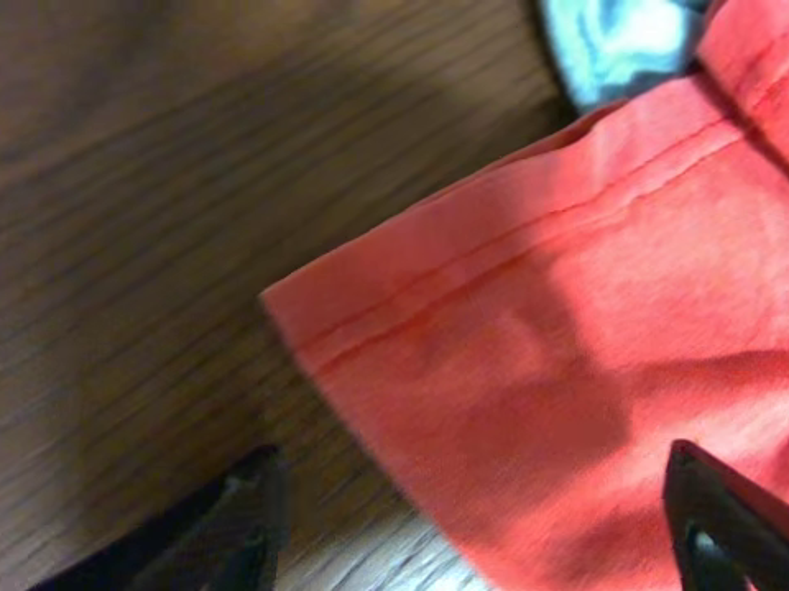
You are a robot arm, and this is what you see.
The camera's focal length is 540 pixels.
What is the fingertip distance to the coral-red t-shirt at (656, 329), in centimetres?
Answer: 5.3 cm
